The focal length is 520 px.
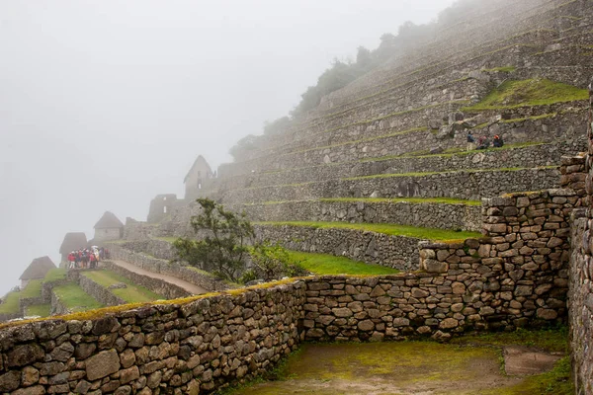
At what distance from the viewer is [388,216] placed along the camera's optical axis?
20250 mm

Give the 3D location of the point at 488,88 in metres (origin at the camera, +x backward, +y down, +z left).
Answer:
(-26.58, -5.62, -9.89)

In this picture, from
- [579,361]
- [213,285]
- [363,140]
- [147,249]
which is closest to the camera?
[579,361]

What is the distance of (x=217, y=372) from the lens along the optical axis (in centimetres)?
775

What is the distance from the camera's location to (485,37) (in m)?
38.8

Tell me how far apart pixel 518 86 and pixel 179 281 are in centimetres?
1984

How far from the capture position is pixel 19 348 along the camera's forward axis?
5.20m

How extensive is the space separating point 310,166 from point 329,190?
6.58 meters

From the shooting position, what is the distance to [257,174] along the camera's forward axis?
40.8 metres

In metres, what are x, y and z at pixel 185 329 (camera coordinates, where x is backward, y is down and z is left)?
(-7.18, 1.83, 1.55)

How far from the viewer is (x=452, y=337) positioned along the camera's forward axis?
10.2 meters

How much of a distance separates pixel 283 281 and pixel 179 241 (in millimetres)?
19804

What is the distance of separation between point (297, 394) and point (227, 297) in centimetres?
182

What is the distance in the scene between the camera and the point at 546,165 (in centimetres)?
1762

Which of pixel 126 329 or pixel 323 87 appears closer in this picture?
pixel 126 329

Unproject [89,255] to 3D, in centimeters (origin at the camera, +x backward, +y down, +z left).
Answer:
(-4759, 532, 1907)

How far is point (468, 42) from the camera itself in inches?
1581

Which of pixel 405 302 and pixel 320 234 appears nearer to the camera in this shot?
pixel 405 302

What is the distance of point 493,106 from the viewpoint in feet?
79.5

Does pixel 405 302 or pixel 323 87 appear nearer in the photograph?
pixel 405 302

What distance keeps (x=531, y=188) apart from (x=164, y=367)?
13.5 metres

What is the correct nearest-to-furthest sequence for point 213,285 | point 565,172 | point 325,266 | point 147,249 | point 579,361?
point 579,361 → point 565,172 → point 325,266 → point 213,285 → point 147,249

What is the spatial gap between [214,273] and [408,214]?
9458 mm
